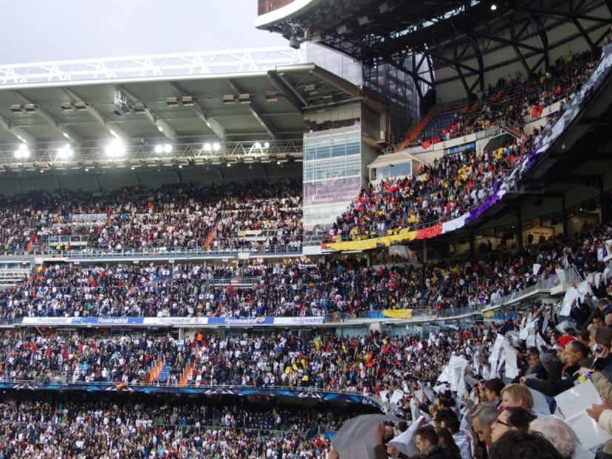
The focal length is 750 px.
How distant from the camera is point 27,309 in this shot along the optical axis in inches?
1500

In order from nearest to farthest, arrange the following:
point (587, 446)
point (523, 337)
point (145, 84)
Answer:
point (587, 446)
point (523, 337)
point (145, 84)

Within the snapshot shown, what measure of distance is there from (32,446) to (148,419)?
5072 millimetres

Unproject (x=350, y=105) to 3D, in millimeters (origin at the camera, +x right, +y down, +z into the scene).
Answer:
(2226, -6321, 38735)

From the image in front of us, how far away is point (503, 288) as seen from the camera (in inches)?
1015

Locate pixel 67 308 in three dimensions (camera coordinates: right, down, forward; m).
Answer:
(-12.16, 4.06, 37.62)

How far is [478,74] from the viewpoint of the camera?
3871cm

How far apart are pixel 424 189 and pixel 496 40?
744 centimetres

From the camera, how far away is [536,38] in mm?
35990

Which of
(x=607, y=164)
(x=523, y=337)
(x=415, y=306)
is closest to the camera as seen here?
(x=523, y=337)

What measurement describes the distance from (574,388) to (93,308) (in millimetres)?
34644

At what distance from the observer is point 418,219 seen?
31.6m

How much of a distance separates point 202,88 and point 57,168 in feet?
40.3

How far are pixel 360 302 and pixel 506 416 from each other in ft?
97.8

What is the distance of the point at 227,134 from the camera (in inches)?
1714

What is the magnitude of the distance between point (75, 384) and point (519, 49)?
25639 mm

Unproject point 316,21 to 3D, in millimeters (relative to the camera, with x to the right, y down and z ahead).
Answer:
(453, -9475, 34329)

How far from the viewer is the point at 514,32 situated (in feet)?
121

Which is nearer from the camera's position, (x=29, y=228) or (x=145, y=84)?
(x=145, y=84)

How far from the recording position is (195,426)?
32.4m

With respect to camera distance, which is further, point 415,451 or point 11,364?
point 11,364

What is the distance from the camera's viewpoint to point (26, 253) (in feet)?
139

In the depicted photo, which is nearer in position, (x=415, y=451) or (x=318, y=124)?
(x=415, y=451)
